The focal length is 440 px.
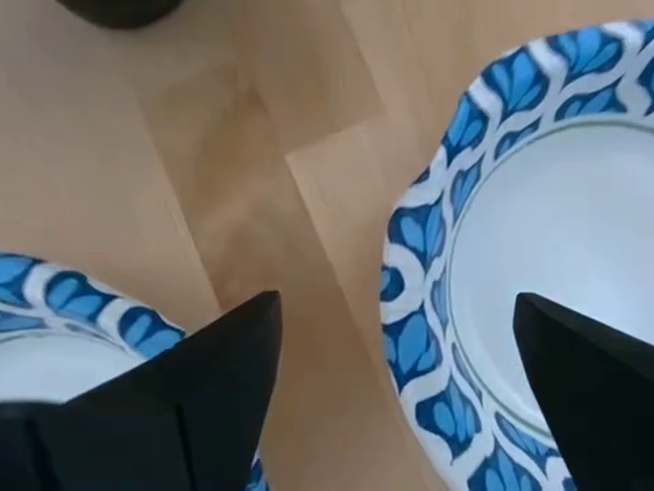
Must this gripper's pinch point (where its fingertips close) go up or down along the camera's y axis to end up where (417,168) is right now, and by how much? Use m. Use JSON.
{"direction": "up", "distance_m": 0.050}

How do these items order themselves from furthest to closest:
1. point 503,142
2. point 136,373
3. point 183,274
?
point 183,274 > point 503,142 > point 136,373

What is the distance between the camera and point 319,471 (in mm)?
171

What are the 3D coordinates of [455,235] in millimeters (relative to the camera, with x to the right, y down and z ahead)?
(49, -4, 166)

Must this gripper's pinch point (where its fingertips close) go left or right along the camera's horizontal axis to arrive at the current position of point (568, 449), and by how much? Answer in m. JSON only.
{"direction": "right", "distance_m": 0.029}

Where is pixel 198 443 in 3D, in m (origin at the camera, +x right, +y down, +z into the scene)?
(-0.019, 0.030, 0.068)

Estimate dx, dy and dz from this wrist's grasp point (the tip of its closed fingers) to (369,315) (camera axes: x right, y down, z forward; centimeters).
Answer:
(0.1, 1.0, 6.7)

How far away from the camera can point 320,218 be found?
180 millimetres

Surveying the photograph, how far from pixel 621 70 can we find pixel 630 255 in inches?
2.85

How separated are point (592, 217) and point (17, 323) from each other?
22.0 centimetres

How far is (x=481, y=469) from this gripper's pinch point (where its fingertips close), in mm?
62

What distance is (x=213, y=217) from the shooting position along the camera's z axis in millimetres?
181

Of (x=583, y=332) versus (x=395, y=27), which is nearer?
(x=583, y=332)

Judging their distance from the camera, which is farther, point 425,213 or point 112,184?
point 112,184

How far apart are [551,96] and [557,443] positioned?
11.8cm

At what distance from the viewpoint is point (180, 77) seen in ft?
0.612

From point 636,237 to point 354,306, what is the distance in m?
0.118

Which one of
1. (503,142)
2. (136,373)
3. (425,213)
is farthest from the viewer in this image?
(503,142)

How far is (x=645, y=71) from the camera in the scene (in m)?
0.147

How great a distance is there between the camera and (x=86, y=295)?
0.453 feet

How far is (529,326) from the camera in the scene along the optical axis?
90mm

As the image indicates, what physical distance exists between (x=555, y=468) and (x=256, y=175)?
158 millimetres

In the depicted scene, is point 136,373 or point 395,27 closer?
point 136,373

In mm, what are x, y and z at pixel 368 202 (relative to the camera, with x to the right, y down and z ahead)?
(17, -18, 180)

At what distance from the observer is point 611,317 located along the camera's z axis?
170 millimetres

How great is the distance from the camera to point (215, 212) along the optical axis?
7.12 inches

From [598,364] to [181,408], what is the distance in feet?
0.222
